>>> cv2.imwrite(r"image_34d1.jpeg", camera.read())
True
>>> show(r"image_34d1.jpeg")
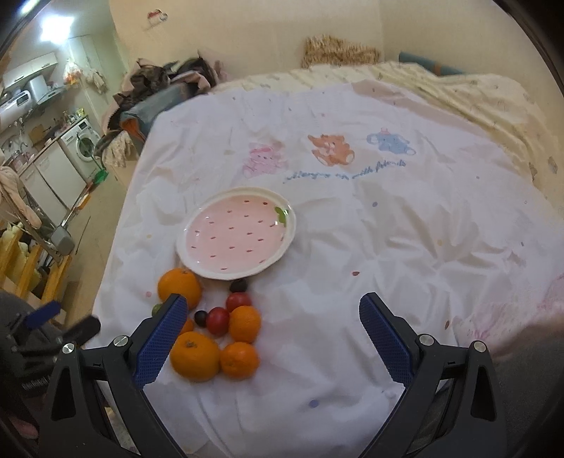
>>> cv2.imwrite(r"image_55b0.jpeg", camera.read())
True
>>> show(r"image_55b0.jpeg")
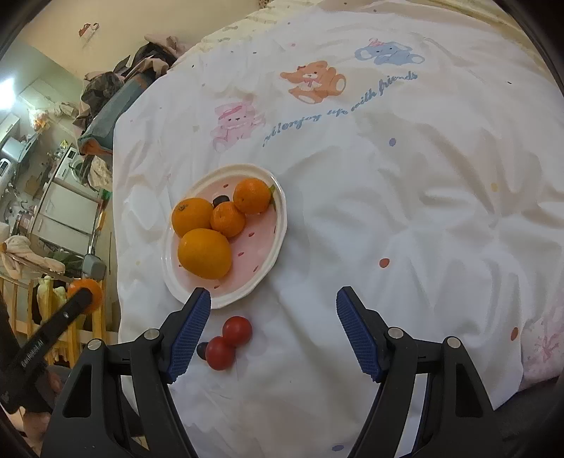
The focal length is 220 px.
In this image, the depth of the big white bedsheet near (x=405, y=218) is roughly 7.2 inches.
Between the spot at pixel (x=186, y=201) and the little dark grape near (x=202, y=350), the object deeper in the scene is the spot at pixel (x=186, y=201).
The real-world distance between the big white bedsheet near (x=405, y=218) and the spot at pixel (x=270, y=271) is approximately 5.9 inches.
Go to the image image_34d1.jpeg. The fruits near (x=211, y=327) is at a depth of 9.6 inches.
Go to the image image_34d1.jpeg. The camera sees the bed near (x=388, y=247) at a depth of 11.5 inches.
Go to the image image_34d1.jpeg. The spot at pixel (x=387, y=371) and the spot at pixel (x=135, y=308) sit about 13.7 inches from each other.
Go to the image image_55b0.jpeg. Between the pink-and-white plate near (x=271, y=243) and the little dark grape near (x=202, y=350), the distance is 5.9 inches.
